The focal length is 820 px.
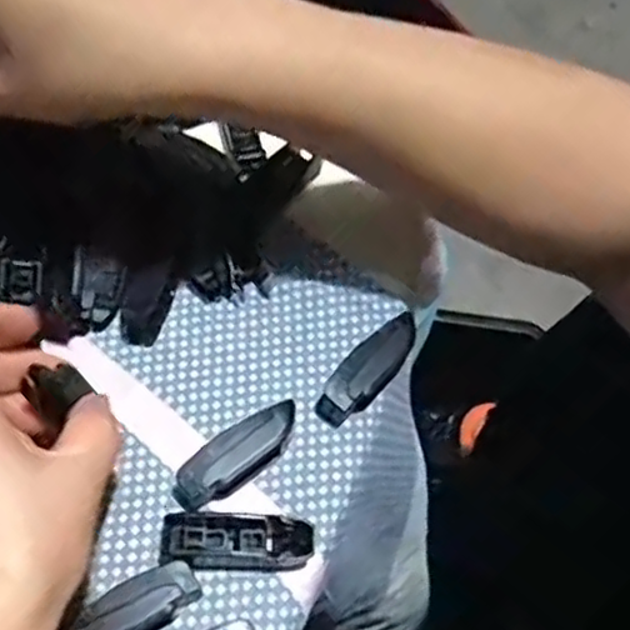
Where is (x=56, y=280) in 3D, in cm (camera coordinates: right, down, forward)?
(-10.7, -1.4, 33.7)

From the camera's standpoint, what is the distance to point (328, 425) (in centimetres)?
33.0

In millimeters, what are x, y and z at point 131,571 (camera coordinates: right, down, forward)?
(-69, 97, 296)

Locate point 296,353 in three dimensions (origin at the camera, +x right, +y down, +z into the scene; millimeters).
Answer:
(-8, 17, 350)

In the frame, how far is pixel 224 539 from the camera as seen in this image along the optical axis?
296mm

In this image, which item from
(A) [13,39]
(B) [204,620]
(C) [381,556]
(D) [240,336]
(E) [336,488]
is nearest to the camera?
(A) [13,39]

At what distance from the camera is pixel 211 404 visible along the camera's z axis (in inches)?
13.16

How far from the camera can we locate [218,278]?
14.26 inches

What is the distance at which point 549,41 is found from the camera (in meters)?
1.780

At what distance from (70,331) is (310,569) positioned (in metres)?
0.141

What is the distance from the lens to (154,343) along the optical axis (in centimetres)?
34.8

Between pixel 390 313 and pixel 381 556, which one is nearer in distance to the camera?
pixel 390 313

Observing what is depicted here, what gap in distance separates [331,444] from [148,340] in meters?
0.091

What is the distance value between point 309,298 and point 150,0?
0.144m

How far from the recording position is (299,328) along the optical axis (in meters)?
0.357

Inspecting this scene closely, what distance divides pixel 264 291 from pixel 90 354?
80 millimetres

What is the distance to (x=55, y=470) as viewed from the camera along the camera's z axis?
24.9 centimetres

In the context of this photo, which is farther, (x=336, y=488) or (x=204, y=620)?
(x=336, y=488)

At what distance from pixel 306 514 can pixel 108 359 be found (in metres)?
0.108

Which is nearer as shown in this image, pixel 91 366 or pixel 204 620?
pixel 204 620

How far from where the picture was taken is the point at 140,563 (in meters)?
0.297

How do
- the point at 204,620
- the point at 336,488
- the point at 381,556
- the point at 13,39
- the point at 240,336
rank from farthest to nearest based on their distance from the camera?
the point at 381,556 → the point at 240,336 → the point at 336,488 → the point at 204,620 → the point at 13,39

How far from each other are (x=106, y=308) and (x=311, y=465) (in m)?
0.109
